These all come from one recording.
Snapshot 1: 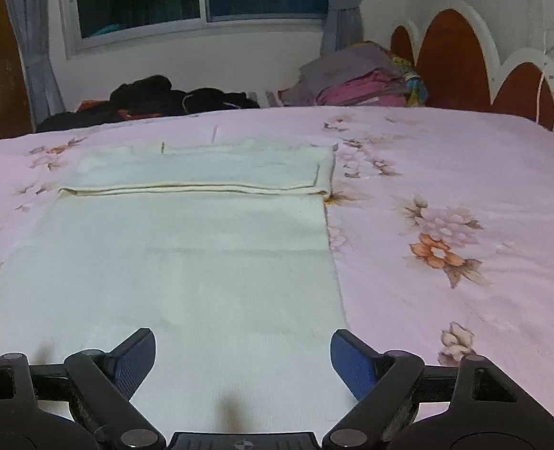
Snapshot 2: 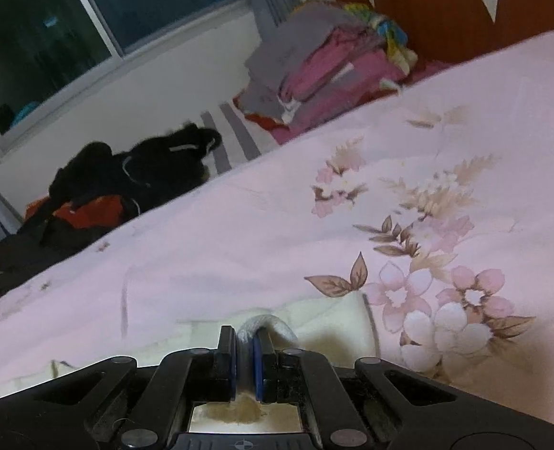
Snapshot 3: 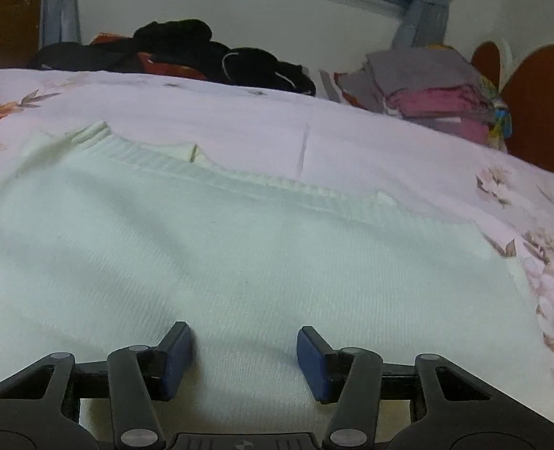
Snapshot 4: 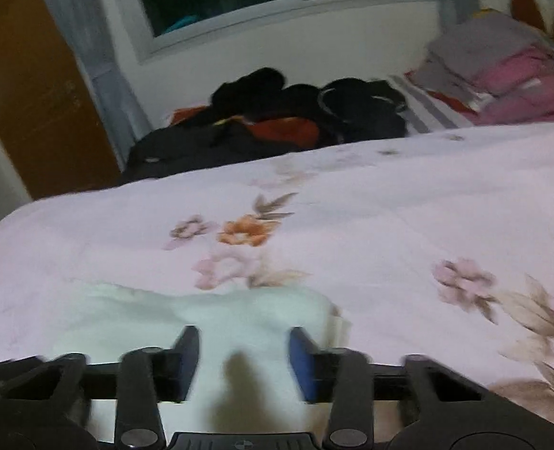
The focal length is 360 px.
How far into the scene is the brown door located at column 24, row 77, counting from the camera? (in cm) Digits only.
162.2
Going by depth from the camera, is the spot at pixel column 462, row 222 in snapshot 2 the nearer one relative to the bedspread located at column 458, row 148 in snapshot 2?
Yep.
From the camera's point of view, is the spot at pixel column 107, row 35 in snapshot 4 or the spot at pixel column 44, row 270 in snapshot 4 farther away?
spot at pixel column 107, row 35 in snapshot 4
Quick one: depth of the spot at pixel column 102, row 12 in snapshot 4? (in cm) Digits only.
146.3
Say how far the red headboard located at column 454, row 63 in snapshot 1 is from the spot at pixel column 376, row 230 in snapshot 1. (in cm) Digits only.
138.1
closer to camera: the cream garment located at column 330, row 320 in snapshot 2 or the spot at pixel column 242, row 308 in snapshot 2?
cream garment located at column 330, row 320 in snapshot 2
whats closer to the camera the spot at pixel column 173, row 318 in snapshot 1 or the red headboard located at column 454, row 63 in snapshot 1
spot at pixel column 173, row 318 in snapshot 1
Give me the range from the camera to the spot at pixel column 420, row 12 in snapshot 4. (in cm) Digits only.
150.9
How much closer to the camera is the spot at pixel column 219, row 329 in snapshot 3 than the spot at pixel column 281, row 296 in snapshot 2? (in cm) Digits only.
11.2
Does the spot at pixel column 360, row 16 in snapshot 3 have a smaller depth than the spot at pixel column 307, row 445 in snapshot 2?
Nope.
